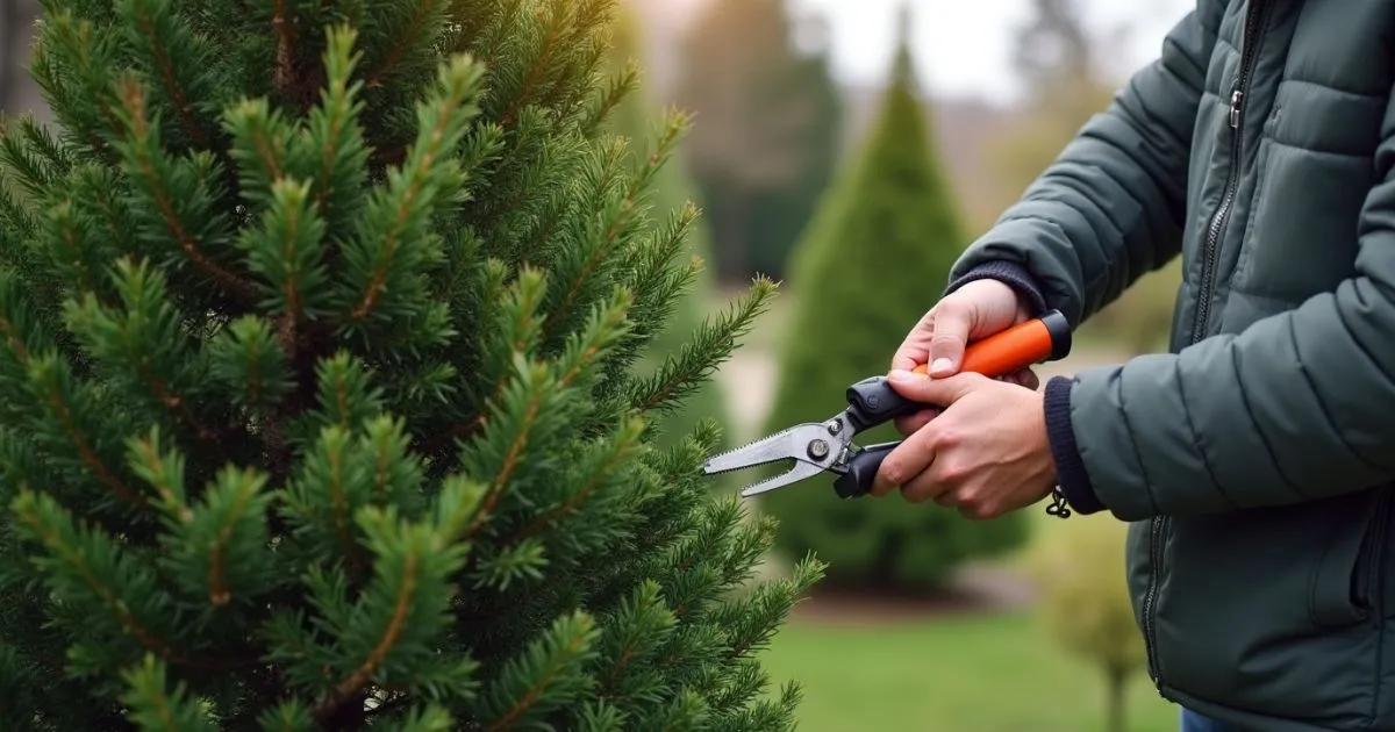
distance from camera to the pruning shears near column 879, row 411:
119.6 centimetres
distance camera to the metal shear blade near column 782, row 447:
119.6 centimetres
longest side of the pruning shears near column 879, row 411:
24.5 centimetres
